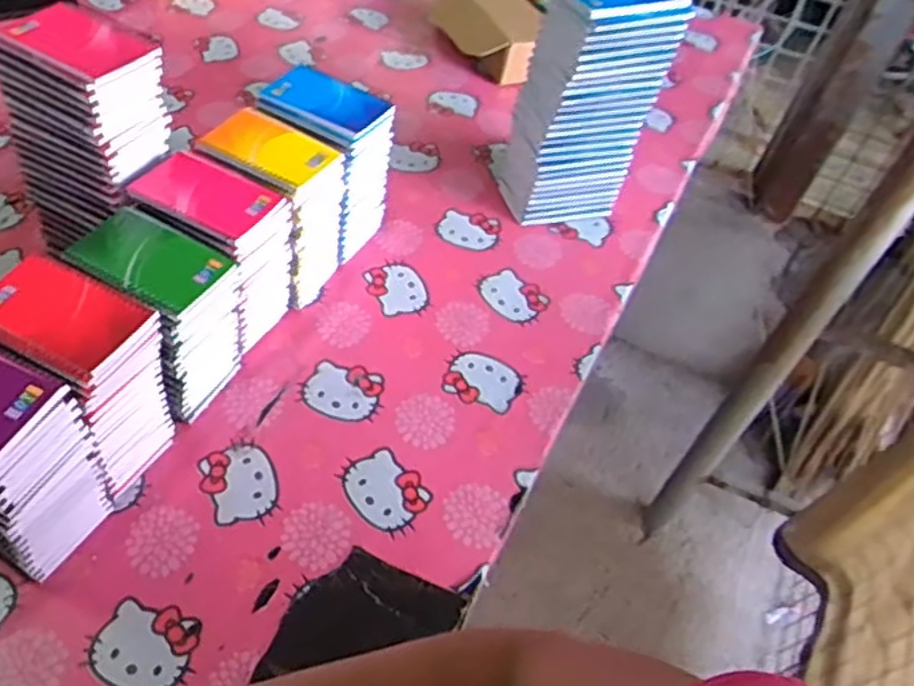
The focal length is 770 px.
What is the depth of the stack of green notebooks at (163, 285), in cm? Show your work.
Edge pixels: (114, 213), (232, 379)
Physical size: about 19.9 cm
Size in pixels = sqrt((232 - 114)^2 + (379 - 213)^2) = 204 px
Distance = focal length * physical size / size in pixels = 770 * 19.9 / 204 = 75.1 cm
